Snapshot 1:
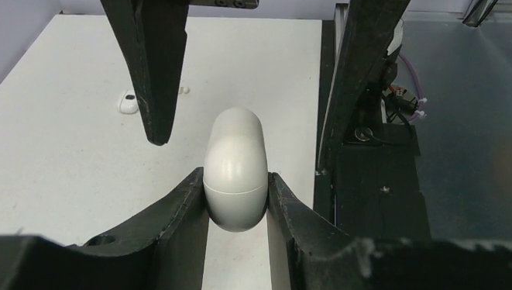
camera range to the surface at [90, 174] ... 581 millimeters.
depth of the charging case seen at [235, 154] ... 119 millimeters.
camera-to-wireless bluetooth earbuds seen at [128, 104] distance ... 644 millimeters.
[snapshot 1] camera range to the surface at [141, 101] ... 143 millimeters.
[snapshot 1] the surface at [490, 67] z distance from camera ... 673 millimeters.
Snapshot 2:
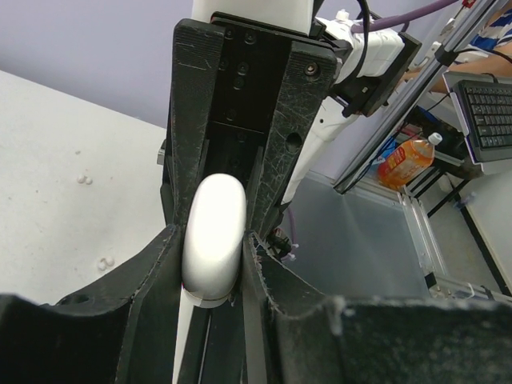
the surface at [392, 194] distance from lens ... 1079 millimeters.
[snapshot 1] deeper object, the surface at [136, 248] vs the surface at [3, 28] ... The surface at [3, 28].
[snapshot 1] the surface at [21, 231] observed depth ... 528 millimeters.
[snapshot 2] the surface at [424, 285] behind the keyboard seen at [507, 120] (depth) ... 187 millimeters.
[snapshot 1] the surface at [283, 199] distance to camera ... 106 millimeters.
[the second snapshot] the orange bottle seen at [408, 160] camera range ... 1073 millimeters.
